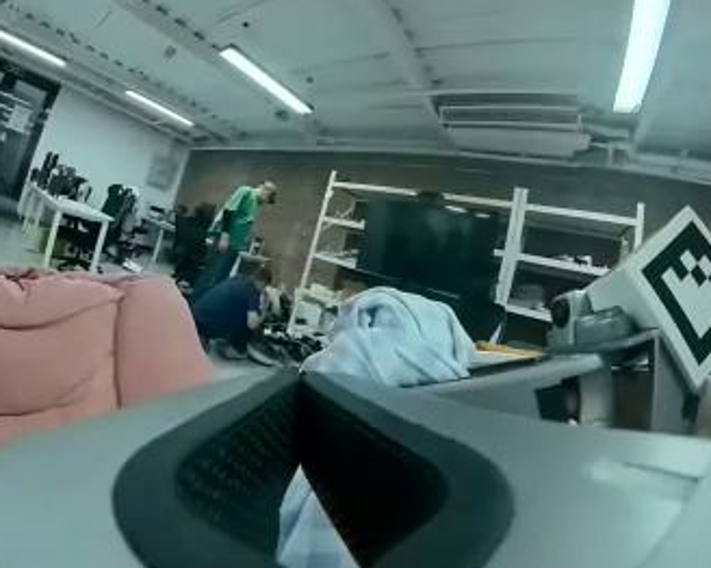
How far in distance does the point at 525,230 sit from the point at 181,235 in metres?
3.733

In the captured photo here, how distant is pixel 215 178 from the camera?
177.22 inches

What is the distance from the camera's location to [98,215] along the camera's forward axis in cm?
265.1

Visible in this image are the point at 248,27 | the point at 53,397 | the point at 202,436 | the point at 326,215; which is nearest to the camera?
the point at 202,436

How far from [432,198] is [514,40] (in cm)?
158.0

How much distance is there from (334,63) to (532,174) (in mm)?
2430

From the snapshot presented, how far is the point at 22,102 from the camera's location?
2812mm

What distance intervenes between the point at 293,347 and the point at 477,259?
6.058ft

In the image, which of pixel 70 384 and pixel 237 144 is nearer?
pixel 70 384

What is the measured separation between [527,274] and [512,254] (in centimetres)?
45.2

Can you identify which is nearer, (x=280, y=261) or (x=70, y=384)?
(x=70, y=384)

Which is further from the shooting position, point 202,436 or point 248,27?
point 248,27

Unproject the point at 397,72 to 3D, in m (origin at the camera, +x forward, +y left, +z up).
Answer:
(2.811, -0.483, 2.050)

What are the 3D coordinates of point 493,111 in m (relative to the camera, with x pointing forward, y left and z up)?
(2.850, -1.402, 1.613)

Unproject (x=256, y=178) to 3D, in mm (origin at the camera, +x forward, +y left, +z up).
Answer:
(4517, 1456, 1550)

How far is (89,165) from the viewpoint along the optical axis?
3560 mm

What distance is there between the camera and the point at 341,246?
12.449 feet

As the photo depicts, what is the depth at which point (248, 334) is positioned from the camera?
2602 mm

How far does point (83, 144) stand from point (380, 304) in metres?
5.429

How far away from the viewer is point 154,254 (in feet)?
14.226

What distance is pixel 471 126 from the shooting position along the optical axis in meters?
3.045

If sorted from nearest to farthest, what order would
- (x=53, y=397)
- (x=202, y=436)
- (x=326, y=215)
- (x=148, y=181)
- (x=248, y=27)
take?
(x=202, y=436), (x=53, y=397), (x=248, y=27), (x=326, y=215), (x=148, y=181)

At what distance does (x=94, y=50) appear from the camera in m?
2.793
